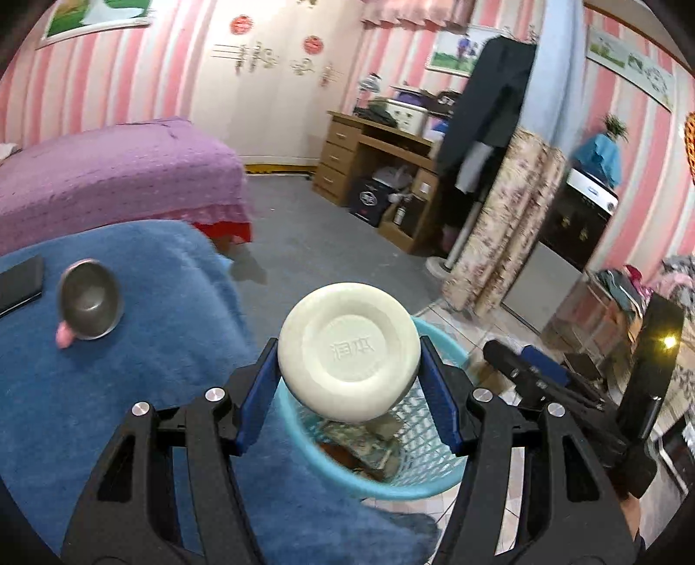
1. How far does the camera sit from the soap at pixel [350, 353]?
104mm
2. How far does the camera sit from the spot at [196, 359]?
213mm
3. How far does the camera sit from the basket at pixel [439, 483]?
171mm
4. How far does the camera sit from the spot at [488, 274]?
1162mm
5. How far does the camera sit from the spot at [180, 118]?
1636mm
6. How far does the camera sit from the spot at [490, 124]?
1062mm
